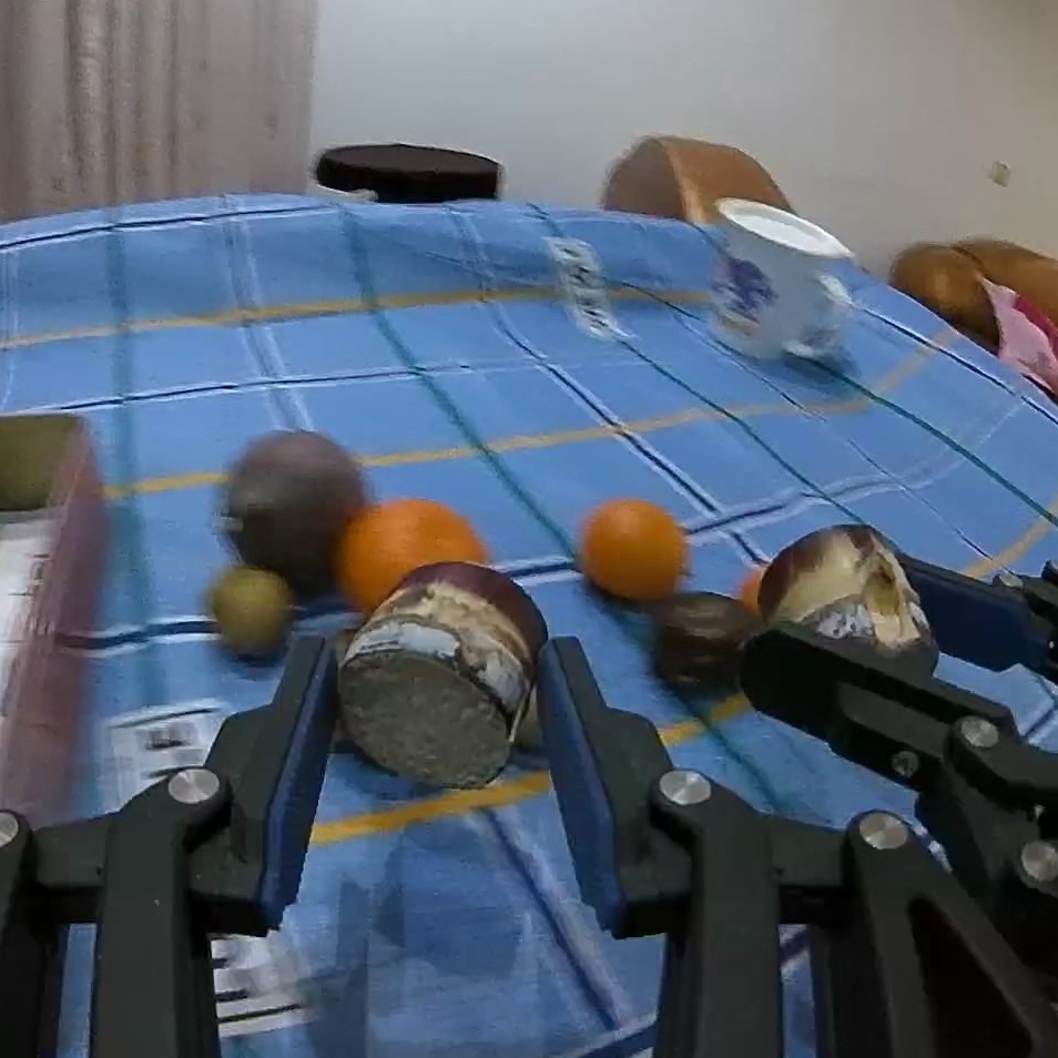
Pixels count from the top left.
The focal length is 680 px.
Prompt: Counting the dark brown fruit at pixel <701, 633> and the small green fruit at pixel <251, 603>, how many lie further left in the image than the small green fruit at pixel <251, 603>: one or none?
Response: none

Prompt: If you nudge a selection box from the dark brown fruit at pixel <701, 633> to the purple round fruit at pixel <295, 506> on this image using arrow keys, do you press left or right?
Response: left

Prompt: Before grasping, the arm should get the purple round fruit at pixel <295, 506> into the image centre. Should the camera yaw right or left?
Response: left

Prompt: If someone looks at a mirrored copy of this photo, which side, left or right, should they search for the small green fruit at pixel <251, 603>?
Response: right

